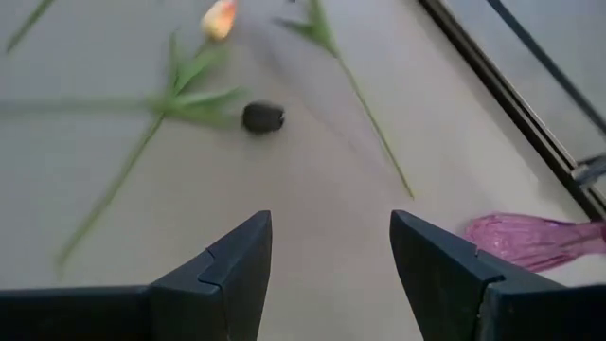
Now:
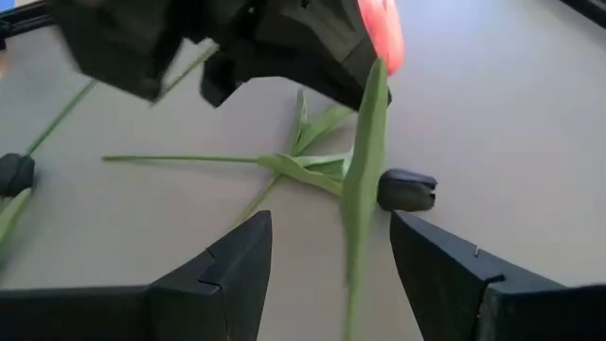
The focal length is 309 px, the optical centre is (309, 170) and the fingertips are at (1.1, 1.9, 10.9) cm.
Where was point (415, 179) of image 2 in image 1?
[269, 108]
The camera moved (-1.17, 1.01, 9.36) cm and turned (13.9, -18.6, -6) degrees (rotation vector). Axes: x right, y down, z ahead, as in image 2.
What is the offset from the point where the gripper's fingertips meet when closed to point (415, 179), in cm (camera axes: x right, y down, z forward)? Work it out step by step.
Same point in image 1: (269, 108)
Lens distortion: small
Corrected for the turn = (269, 108) rotated by (-13.9, 18.6, 6) degrees = (373, 186)
Disparity in x = 373 − 415 = -42 px
Pixels from centre = 373 − 309 = 64 px
Depth = (focal length × move right − pixels from centre × move ahead) / disparity = (309 × (-1.17) − 64 × 9.36) / (-42) = (-361.53 − 599.04) / (-42) = -960.57 / (-42) = 22.9 cm
Right of the camera = (x − centre x) × depth / focal length = (415 − 309) × 22.9 / 309 = 7.9 cm
Down from the camera = (y − centre y) × depth / focal length = (179 − 170) × 22.9 / 309 = 0.7 cm
From the fingertips = (right, down, depth) − fingertips = (7.9, 0.7, 22.9) − (1.1, 1.9, 10.9) = (6.8, -1.2, 12.0) cm
Would closing now pinch that exact spot? no
